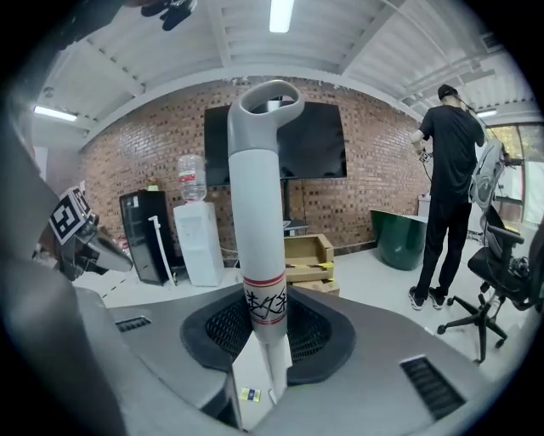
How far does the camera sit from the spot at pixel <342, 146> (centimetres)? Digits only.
104.3
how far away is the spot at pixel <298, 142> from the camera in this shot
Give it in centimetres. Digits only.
102.2
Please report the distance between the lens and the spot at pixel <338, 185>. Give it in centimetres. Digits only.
156.9
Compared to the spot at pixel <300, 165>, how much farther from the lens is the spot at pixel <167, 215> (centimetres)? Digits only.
35.2
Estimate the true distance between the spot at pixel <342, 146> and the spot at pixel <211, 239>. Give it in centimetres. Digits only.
157.2
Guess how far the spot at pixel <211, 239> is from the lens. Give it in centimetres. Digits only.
120.6
